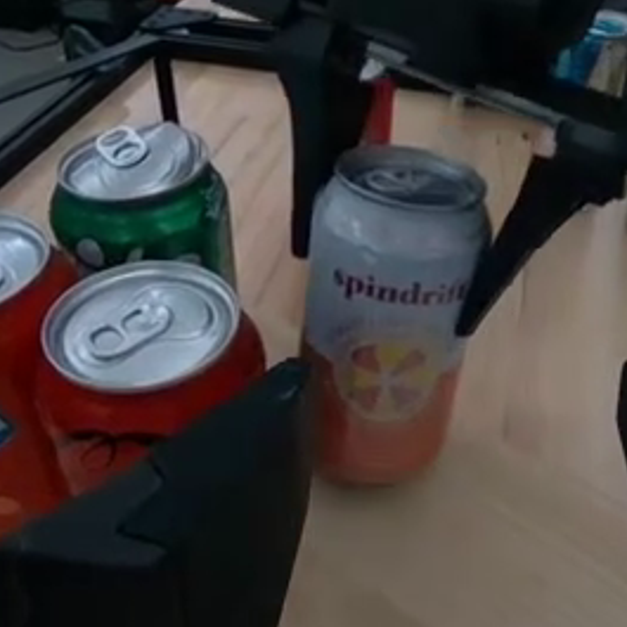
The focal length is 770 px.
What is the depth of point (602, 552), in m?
0.316
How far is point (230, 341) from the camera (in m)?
0.221
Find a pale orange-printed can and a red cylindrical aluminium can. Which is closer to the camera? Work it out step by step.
Pale orange-printed can: pixel (403, 221), depth: about 25.7 cm
Red cylindrical aluminium can: pixel (150, 332), depth: about 22.0 cm
Depths: 22.0 < 25.7
Answer: red cylindrical aluminium can
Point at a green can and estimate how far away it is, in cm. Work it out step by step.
Location: (140, 209)
Edge pixels: (54, 190), (228, 207)
Span in pixels = sqrt((228 - 54)^2 + (207 - 190)^2) = 175 px
Real span: about 6.3 cm
Depth = focal length * real span / span in pixels = 770 * 6.3 / 175 = 27.7 cm
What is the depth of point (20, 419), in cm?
24.0
